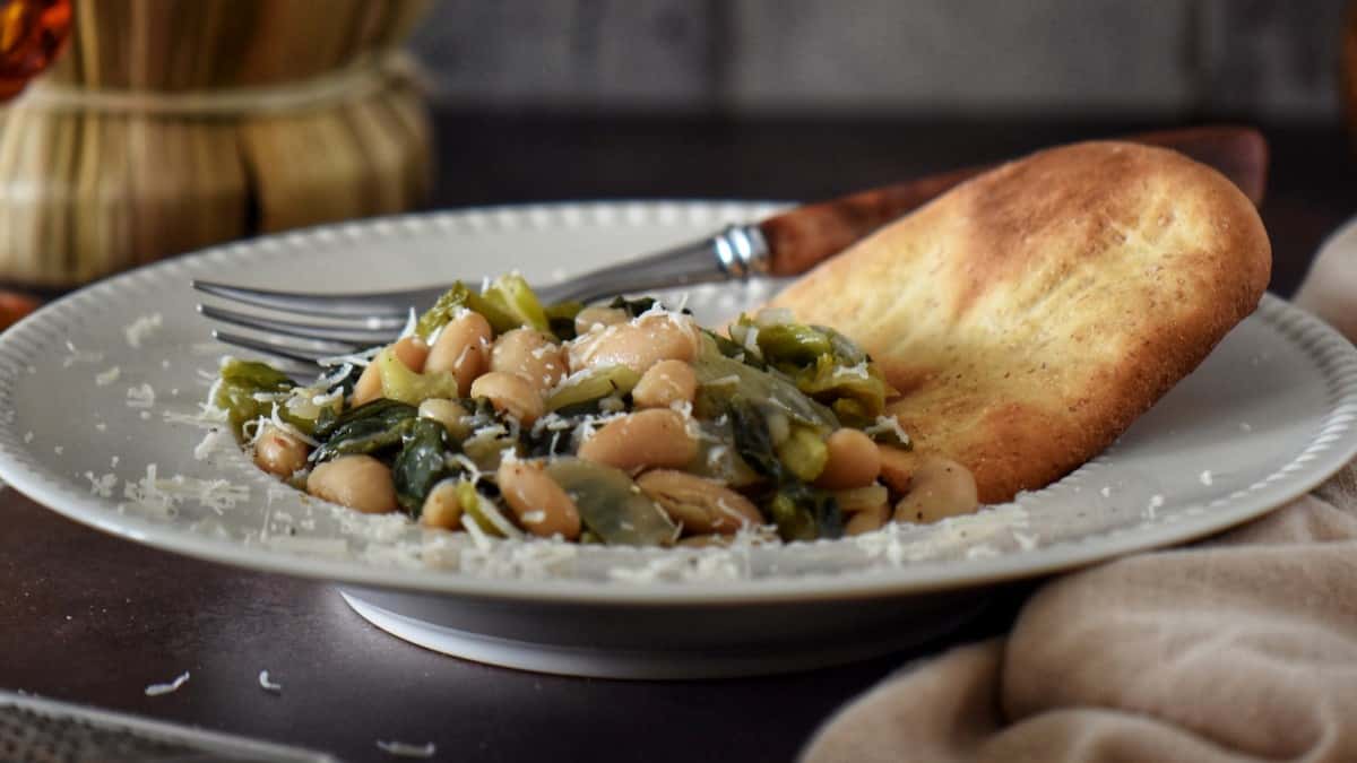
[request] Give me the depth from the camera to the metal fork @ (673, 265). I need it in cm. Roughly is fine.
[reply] ~51 centimeters.
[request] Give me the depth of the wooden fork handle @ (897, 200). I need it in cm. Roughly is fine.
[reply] ~51 centimeters.
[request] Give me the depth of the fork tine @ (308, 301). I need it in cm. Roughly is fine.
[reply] ~49 centimeters.
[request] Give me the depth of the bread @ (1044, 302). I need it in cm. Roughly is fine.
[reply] ~45 centimeters.
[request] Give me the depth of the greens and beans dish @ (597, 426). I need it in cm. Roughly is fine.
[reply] ~41 centimeters.
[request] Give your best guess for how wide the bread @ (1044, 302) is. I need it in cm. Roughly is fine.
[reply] ~7 centimeters.
